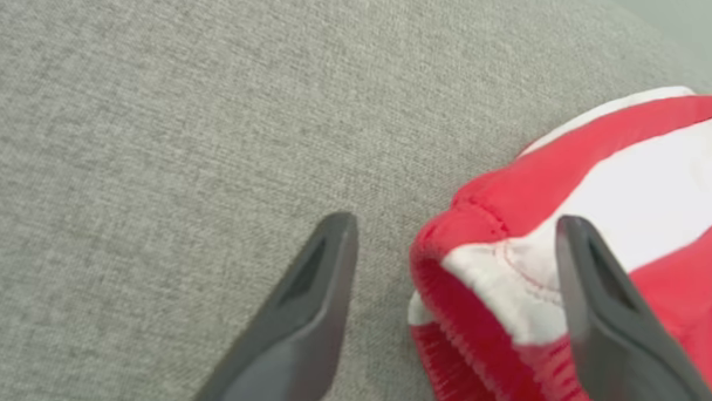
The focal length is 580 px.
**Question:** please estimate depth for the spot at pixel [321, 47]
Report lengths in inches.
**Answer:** ~7.0 in

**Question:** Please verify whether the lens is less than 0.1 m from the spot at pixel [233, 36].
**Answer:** no

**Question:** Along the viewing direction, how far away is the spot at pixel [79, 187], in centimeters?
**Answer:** ~12.9 cm

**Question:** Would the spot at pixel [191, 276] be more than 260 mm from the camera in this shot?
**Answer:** no

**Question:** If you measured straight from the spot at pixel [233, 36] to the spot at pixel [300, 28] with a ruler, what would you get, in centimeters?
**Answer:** ~2.2 cm

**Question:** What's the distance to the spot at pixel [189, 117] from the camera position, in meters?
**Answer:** ~0.148 m

